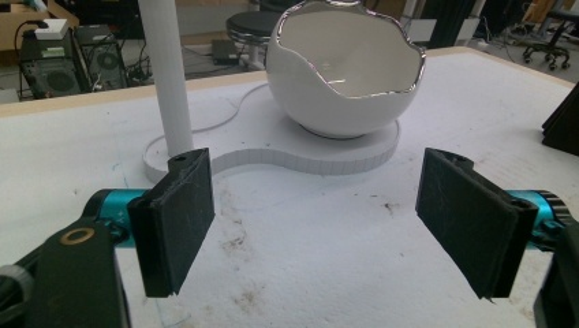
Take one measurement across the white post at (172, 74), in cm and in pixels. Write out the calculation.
Real size ~ 1.9 cm
Opposite edges: (154, 78), (184, 72)
Size in the image = sqrt((184 - 154)**2 + (78 - 72)**2) = 31 px
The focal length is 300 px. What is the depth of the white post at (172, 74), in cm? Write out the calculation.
Distance = focal length * real size / size in the image = 300 * 1.9 / 31 = 18.4 cm
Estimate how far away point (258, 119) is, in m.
0.295
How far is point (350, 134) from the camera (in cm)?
25.7
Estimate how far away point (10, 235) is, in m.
0.182
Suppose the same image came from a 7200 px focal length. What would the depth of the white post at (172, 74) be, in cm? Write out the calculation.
Distance = focal length * real size / size in the image = 7200 * 1.9 / 31 = 441.3 cm
